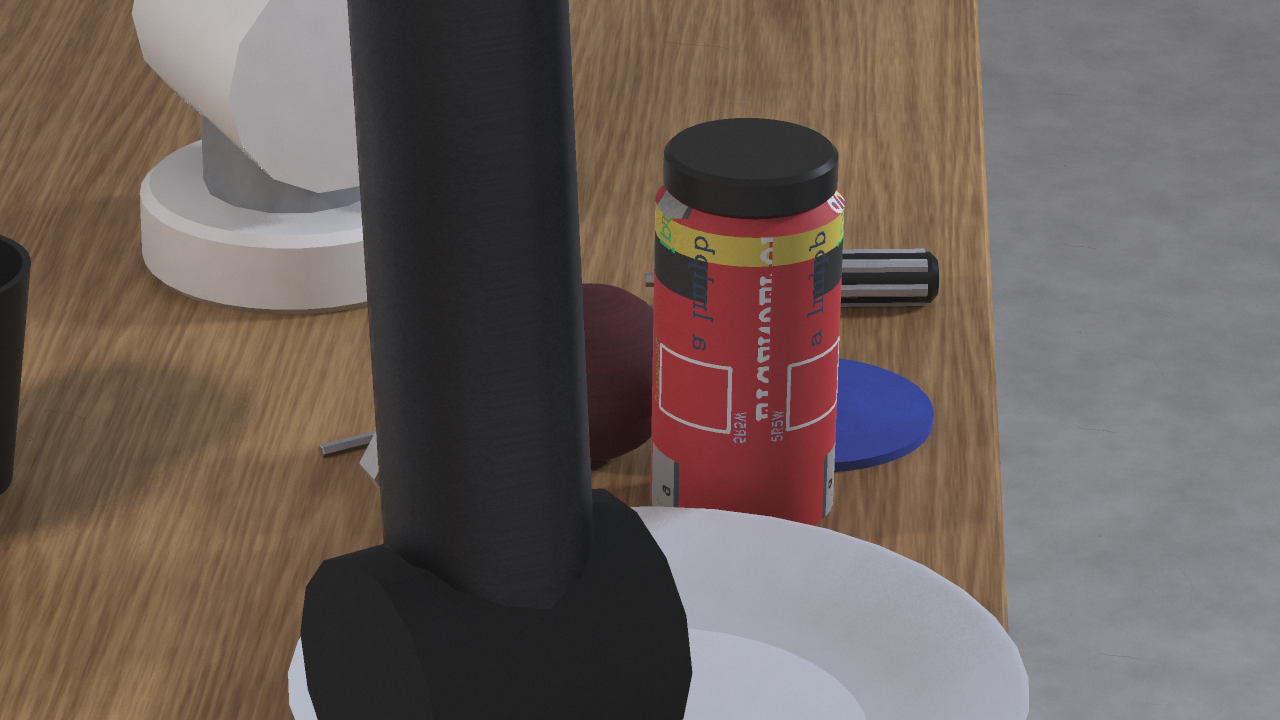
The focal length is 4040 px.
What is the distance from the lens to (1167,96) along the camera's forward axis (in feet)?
12.353

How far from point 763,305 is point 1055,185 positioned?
2.177 meters

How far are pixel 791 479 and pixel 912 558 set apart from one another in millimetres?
53

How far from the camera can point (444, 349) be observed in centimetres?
93.2

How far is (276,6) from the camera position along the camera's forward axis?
1585 mm

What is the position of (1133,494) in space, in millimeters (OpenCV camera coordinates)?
(369, 100, 3021)

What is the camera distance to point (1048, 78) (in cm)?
380.3

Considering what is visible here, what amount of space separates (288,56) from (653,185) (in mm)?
230

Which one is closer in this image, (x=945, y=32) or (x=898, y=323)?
(x=898, y=323)

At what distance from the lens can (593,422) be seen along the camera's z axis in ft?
4.885

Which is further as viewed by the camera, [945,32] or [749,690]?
[945,32]

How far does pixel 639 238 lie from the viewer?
5.632 feet

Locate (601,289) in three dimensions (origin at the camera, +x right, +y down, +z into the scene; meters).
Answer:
(-0.014, -0.026, 1.505)

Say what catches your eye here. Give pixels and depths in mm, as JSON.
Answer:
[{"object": "jar", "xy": [747, 320], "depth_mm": 1418}]

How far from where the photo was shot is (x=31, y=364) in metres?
1.595

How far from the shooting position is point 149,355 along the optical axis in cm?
160.4

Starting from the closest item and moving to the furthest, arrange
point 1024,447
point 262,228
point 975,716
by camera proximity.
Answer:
1. point 975,716
2. point 262,228
3. point 1024,447

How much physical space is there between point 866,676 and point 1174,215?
86.22 inches
